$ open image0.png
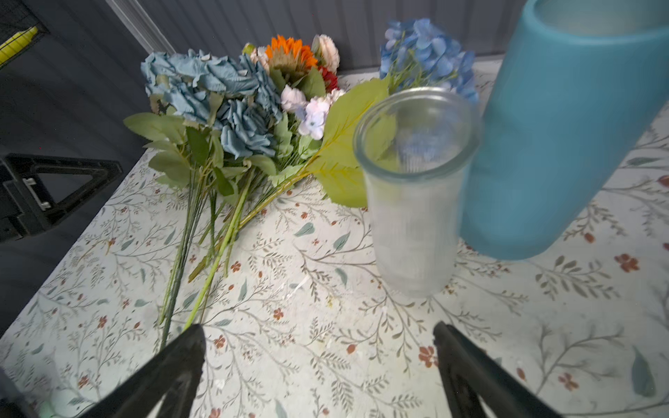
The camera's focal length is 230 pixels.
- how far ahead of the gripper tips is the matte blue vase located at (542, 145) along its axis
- about 80 mm
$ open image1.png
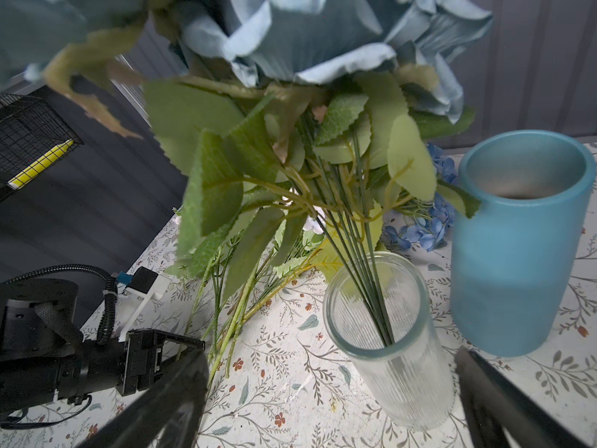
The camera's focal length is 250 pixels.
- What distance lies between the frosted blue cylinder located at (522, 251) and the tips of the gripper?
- about 145 mm
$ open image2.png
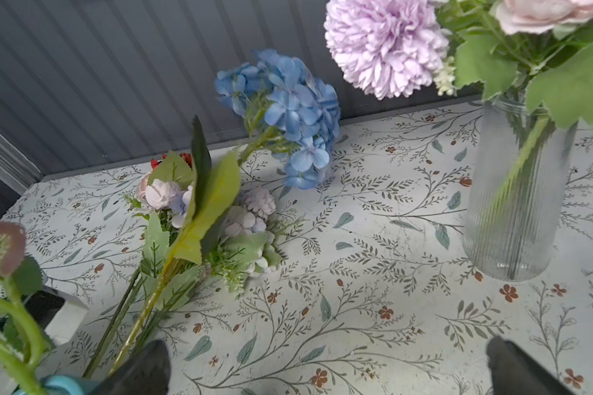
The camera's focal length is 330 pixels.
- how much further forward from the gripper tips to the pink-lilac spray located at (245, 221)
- about 299 mm
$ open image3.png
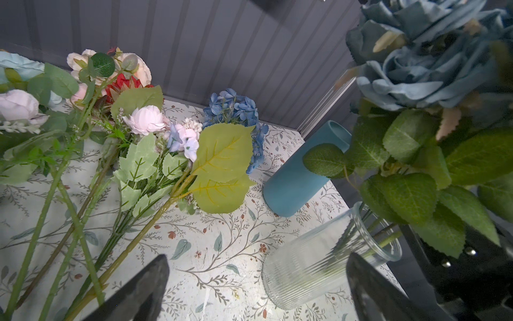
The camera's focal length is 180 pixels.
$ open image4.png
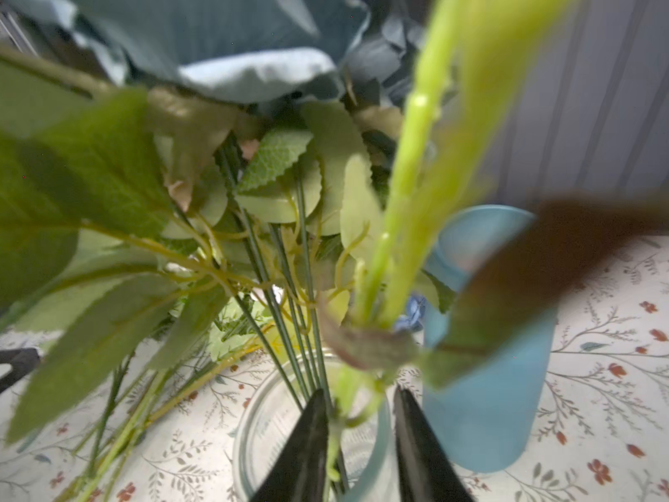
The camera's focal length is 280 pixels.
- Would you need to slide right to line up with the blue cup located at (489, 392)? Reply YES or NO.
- YES
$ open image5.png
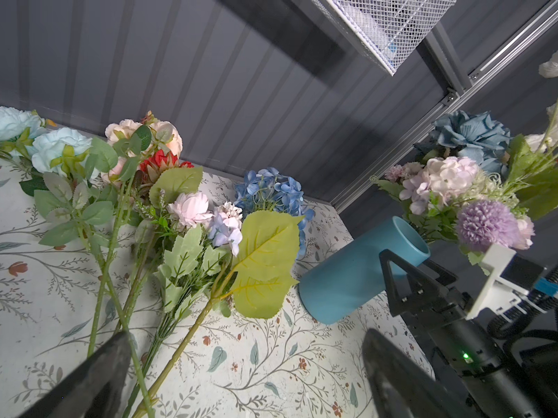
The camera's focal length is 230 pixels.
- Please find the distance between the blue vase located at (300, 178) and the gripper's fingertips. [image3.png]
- about 276 mm
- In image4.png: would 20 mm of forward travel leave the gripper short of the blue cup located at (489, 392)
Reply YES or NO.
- YES
